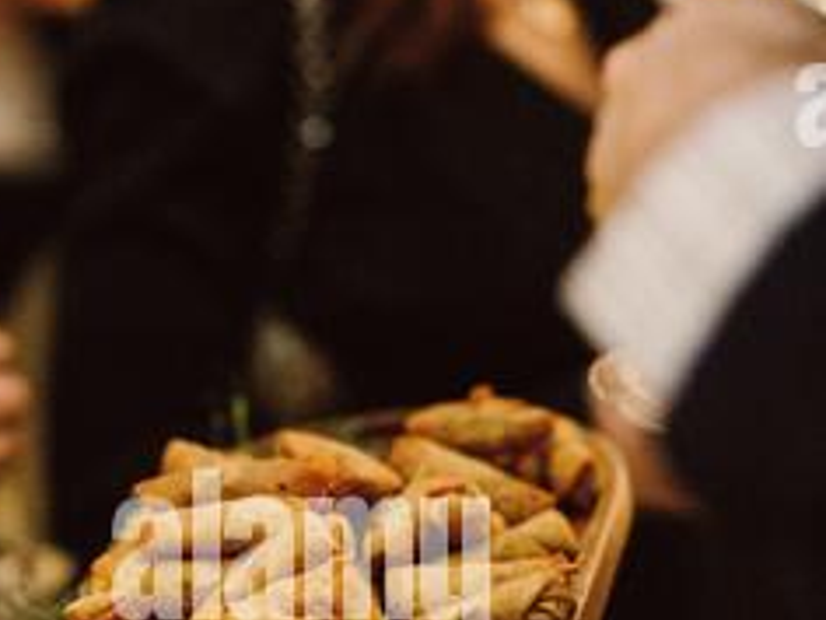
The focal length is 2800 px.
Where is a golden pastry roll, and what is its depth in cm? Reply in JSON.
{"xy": [208, 530], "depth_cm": 84.6}
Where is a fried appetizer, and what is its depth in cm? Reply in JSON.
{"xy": [236, 481], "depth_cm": 87.3}
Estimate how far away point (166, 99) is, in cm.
135.6
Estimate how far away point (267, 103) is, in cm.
135.6
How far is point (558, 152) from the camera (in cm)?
135.8
